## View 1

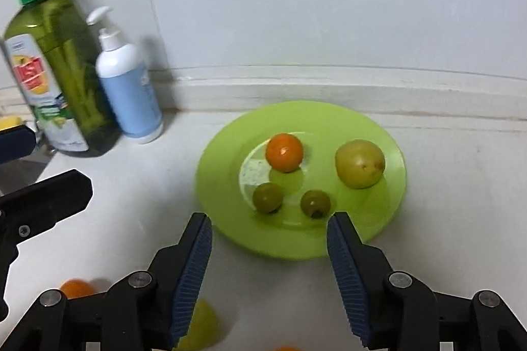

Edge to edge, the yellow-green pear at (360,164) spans 1.9 in.
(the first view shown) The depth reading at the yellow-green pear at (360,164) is 11.2 in.
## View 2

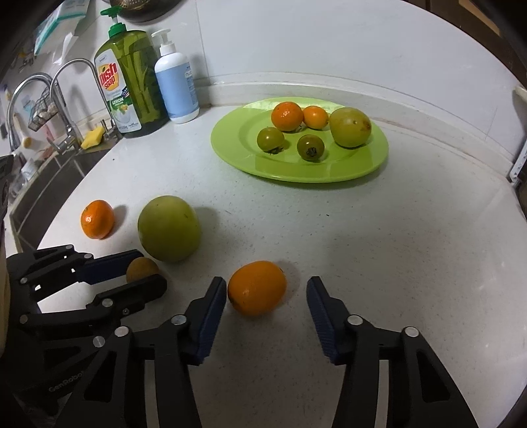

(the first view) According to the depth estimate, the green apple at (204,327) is 7.5 in from the camera.
